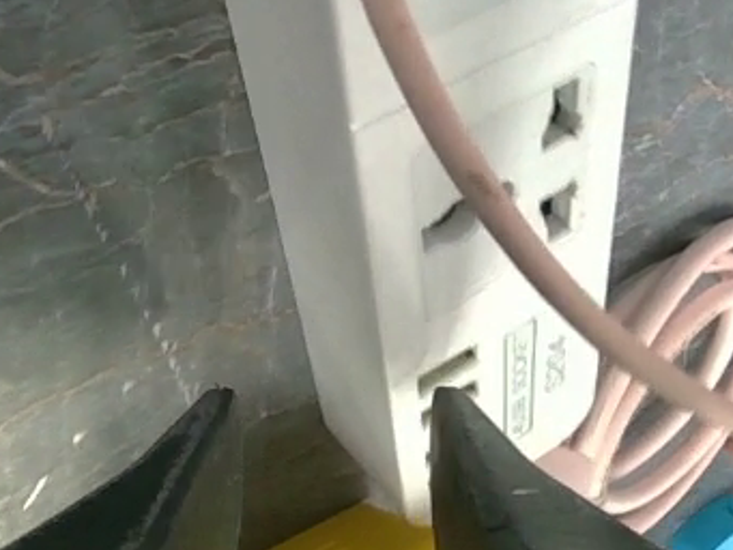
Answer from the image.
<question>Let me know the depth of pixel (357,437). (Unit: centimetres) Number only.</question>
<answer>18.0</answer>
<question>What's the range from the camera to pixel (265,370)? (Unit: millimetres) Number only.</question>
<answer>179</answer>
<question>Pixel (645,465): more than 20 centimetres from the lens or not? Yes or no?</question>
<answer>Yes</answer>
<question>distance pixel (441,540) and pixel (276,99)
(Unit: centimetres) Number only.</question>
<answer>6.5</answer>
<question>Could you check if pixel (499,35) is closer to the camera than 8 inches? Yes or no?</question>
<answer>Yes</answer>
